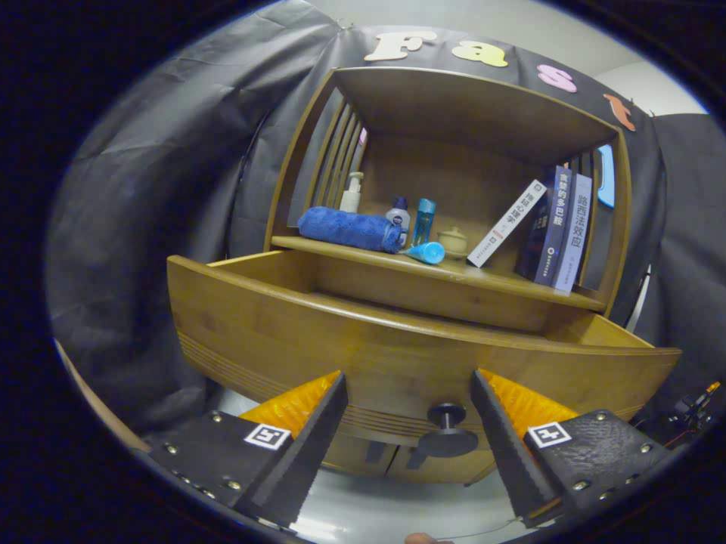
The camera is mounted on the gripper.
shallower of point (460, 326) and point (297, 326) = point (297, 326)
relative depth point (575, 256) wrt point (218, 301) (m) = 0.14
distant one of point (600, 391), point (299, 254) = point (299, 254)
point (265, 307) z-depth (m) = 0.16
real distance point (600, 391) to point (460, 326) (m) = 0.30
